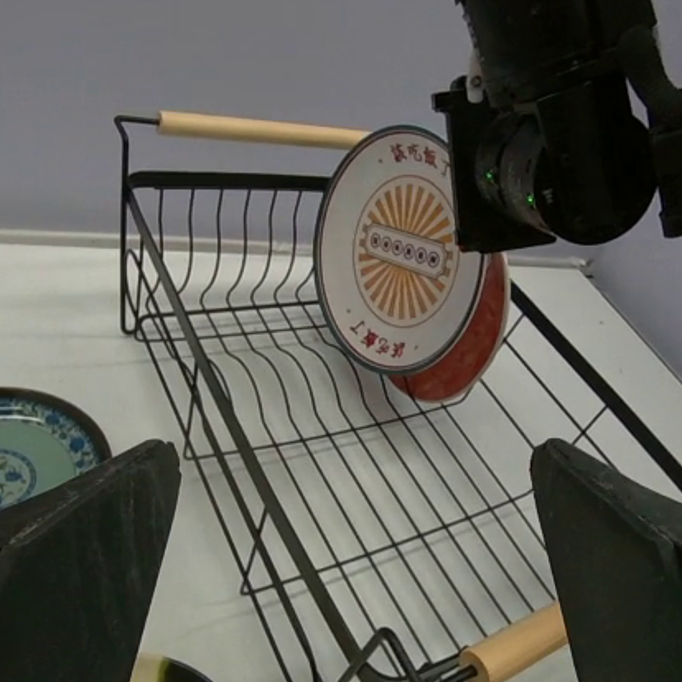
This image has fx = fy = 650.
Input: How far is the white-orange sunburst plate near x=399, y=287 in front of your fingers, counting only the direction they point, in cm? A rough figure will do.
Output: 32 cm
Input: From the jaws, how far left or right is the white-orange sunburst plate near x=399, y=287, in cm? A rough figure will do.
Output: 2 cm to the right
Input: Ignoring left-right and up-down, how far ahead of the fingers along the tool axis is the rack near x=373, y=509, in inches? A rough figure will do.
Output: 7 in
